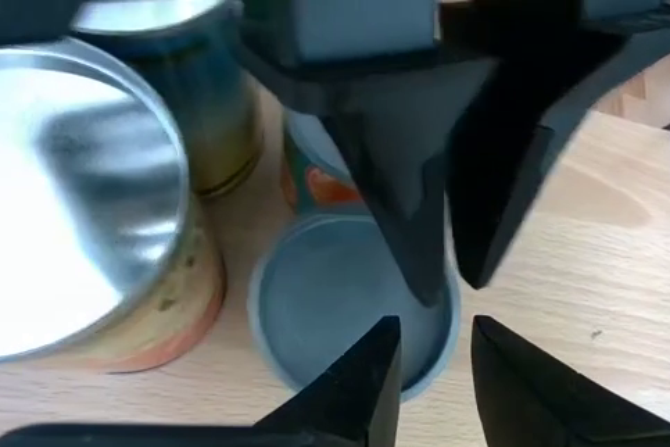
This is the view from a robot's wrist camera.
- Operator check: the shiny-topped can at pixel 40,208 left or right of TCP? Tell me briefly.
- Looks like left.
